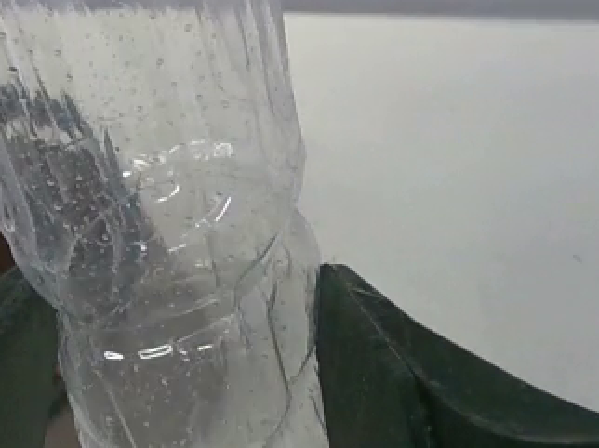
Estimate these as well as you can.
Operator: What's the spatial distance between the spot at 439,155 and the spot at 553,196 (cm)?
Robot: 8.6 cm
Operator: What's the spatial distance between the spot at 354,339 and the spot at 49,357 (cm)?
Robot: 5.7 cm
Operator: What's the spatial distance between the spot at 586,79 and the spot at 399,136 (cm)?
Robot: 14.8 cm
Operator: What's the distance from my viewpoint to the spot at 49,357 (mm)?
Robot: 131 mm
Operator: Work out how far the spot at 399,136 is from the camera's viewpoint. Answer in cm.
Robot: 59.4 cm
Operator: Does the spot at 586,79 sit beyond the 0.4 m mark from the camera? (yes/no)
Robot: Yes
